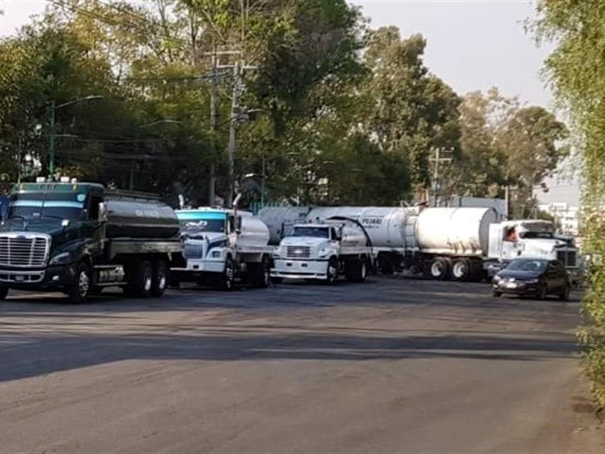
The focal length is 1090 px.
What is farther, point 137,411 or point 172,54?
point 172,54

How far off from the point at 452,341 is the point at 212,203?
3522 cm

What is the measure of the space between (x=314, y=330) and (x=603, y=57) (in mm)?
11496

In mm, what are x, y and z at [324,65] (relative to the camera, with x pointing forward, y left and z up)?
(65761, -1323, 9710)

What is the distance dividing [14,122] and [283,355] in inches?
1172

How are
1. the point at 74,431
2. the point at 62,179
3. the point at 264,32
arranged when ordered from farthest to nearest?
1. the point at 264,32
2. the point at 62,179
3. the point at 74,431

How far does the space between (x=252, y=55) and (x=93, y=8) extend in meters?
11.4

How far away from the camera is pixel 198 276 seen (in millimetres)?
36134

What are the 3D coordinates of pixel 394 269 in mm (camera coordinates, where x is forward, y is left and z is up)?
(58191, -4908, -2246)

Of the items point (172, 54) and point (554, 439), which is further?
point (172, 54)

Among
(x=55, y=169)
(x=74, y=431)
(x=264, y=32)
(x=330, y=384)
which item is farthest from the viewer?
(x=264, y=32)

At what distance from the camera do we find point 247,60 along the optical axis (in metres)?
62.3

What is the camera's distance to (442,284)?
4964 centimetres

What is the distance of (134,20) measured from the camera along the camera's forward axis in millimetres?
67868

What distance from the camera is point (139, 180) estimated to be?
185 ft

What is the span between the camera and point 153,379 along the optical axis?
14.2 m

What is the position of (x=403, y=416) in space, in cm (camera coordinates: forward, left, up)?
(1213, -112, -210)

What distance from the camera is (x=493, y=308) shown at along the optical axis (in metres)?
32.6

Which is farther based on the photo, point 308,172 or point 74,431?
point 308,172

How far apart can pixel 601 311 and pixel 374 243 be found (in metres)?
45.5

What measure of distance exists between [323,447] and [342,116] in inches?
2527

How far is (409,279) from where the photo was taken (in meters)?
53.0

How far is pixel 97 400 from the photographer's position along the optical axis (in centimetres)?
1231
